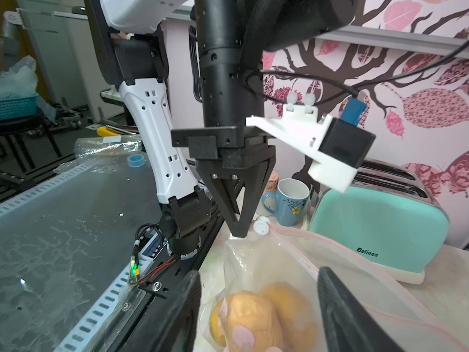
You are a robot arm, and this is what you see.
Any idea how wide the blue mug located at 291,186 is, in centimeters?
11.3

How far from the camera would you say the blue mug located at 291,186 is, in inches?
21.1

